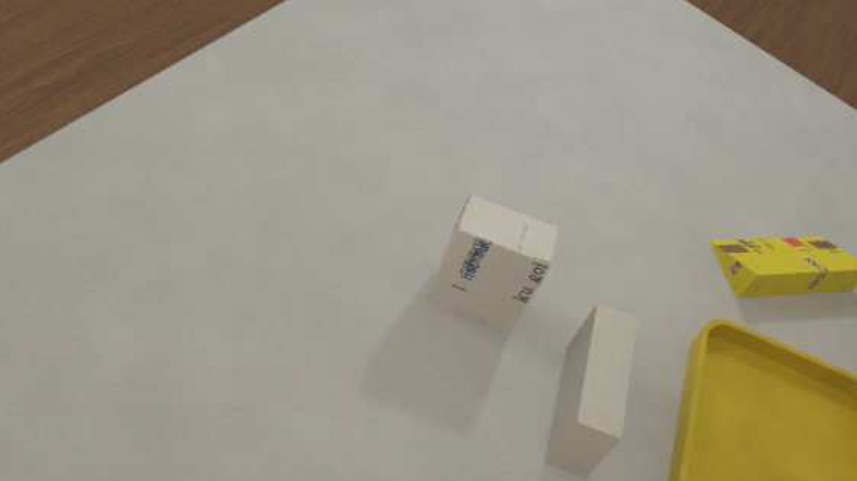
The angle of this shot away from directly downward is 40 deg.
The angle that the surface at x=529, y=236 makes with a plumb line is 90 deg.
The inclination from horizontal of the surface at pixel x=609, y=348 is 0 deg.
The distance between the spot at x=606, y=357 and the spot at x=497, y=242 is 4in.
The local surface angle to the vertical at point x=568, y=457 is 0 deg.
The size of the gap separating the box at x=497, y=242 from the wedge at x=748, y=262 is 8in.
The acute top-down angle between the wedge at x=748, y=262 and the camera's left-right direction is 13 deg.
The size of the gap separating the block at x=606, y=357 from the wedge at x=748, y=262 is 6in.
